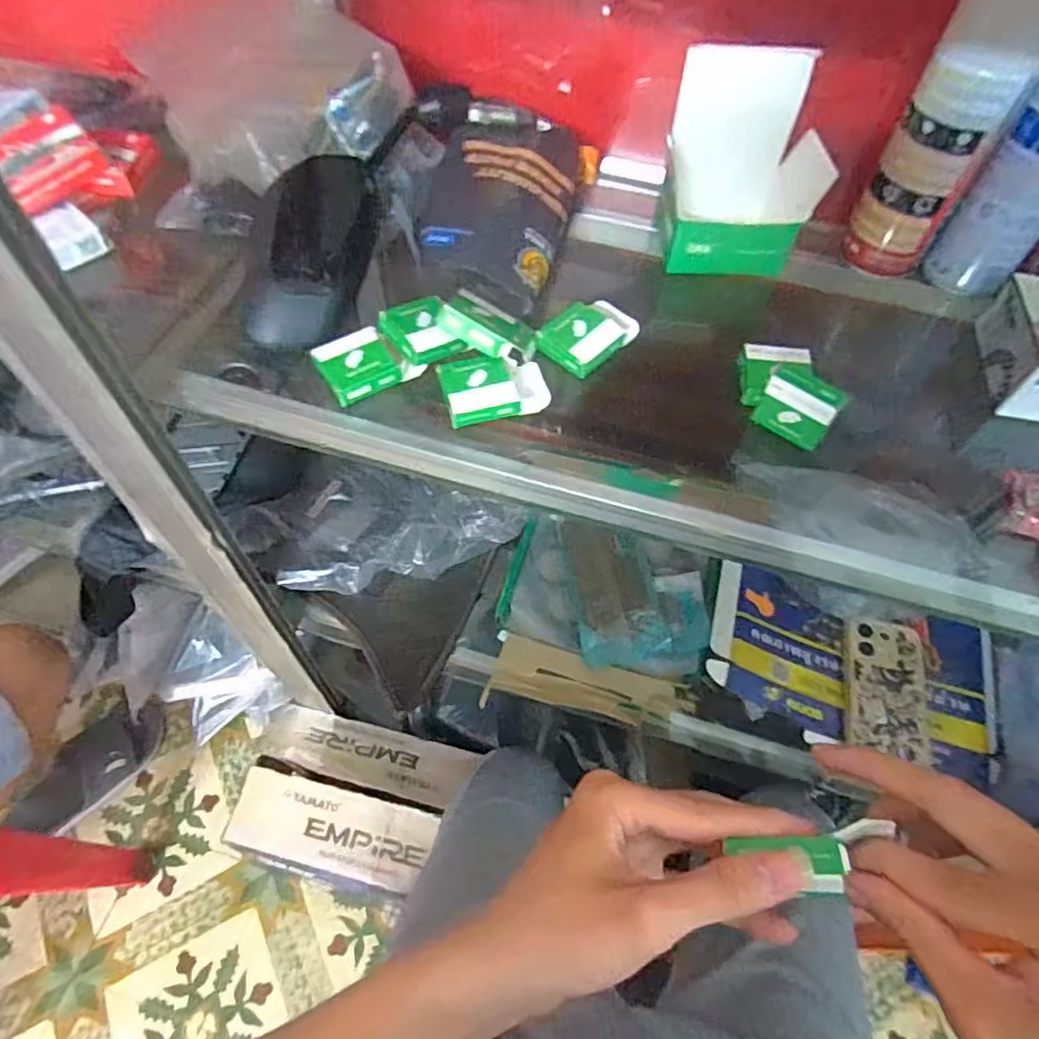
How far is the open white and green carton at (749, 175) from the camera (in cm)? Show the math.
Endpoints: (749, 45), (749, 276)
True size ≈ 17.4 cm
Size in the image = 276 − 45 = 231 px
Focal length ≈ 660 px
Depth = focal length × true size / size in the image = 660 × 17.4 / 231 = 49.7 cm
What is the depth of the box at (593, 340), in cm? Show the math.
Endpoints: (551, 361), (618, 309)
True size ≈ 6.2 cm
Size in the image = √((618 − 551)² + (361 − 309)²) = 85 px
Depth = focal length × true size / size in the image = 660 × 6.2 / 85 = 48.1 cm
